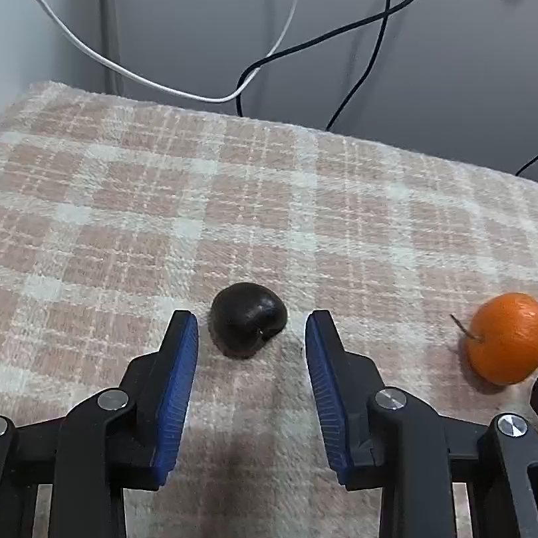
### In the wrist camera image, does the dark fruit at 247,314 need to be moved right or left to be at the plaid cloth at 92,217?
left

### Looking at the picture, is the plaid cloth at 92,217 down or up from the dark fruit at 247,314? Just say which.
up

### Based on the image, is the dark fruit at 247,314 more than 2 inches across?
No

